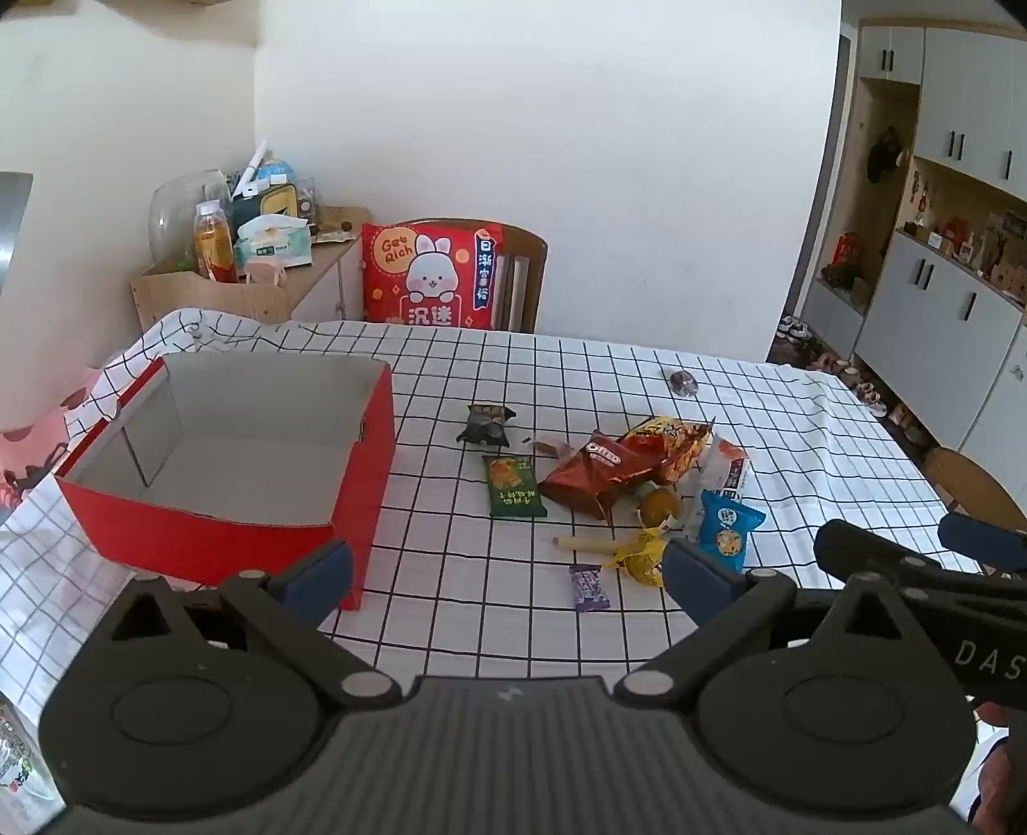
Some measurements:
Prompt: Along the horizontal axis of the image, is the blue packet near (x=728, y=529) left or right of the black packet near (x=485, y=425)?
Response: right

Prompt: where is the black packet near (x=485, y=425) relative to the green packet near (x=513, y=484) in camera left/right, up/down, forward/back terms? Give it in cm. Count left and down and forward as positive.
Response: [3.0, -5.8, 4.5]

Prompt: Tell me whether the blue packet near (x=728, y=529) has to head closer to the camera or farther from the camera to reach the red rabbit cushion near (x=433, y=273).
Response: farther

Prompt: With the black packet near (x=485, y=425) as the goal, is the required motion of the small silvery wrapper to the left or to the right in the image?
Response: left

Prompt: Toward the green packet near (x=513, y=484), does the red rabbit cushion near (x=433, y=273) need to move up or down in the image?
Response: down

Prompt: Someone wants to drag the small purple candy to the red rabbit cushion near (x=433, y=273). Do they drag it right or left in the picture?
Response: left

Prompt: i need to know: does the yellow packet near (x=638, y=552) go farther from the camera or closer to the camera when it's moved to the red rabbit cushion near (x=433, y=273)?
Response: farther

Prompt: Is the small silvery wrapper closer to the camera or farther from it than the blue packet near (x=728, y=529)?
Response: farther

